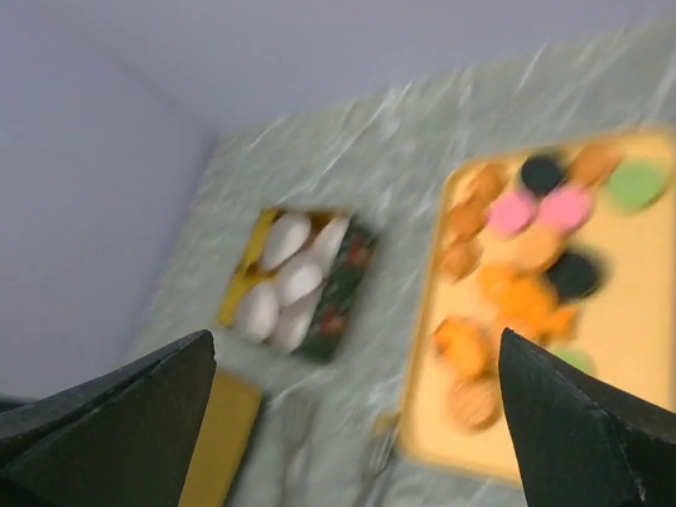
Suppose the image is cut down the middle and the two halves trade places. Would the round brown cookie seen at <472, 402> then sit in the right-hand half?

no

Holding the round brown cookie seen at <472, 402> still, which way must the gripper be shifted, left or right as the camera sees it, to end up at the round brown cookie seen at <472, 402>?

right

